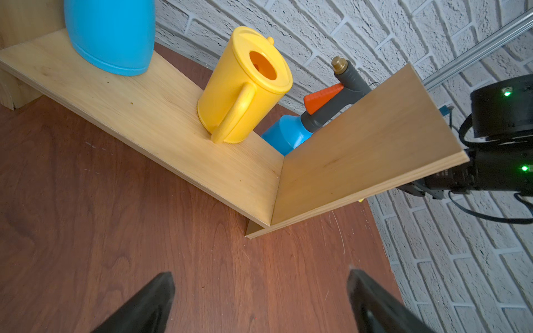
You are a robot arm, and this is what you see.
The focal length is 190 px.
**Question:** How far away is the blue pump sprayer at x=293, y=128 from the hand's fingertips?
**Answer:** about 313 millimetres

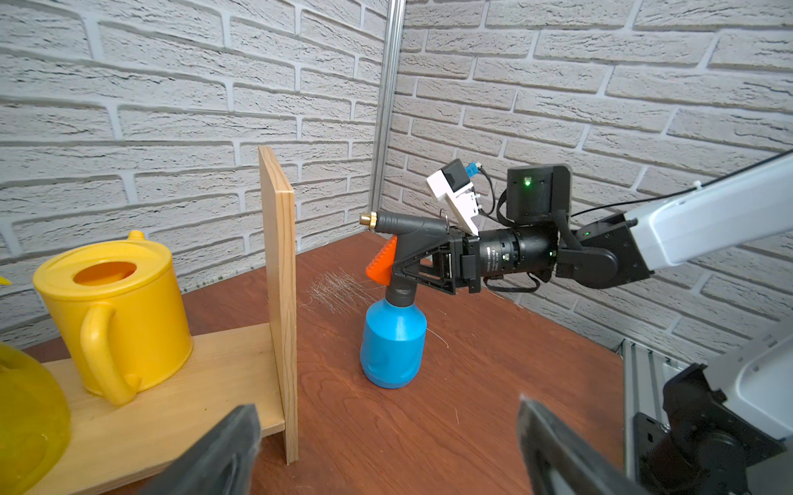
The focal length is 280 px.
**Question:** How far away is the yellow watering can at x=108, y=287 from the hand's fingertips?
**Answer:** about 273 millimetres

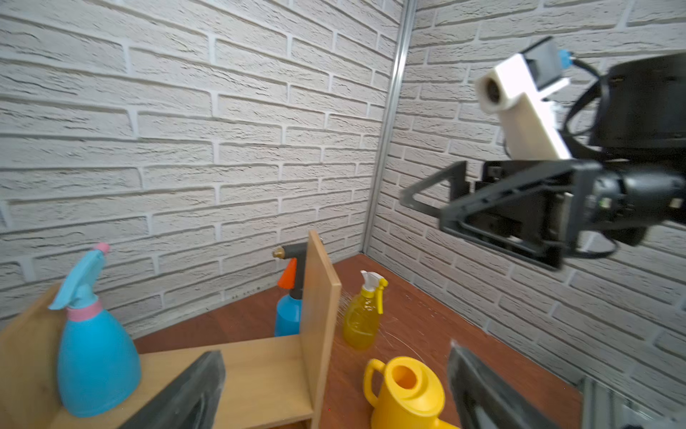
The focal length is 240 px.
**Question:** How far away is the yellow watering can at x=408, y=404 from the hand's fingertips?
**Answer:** about 350 millimetres

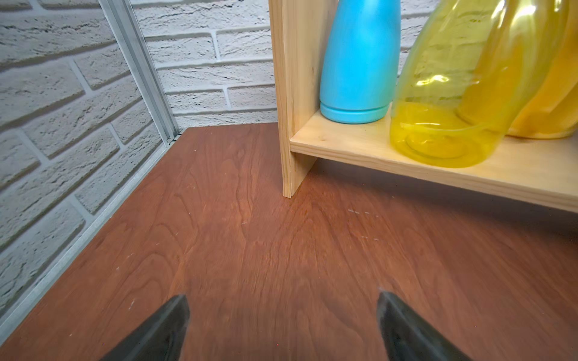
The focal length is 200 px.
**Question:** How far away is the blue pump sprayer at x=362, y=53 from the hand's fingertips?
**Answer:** about 212 millimetres

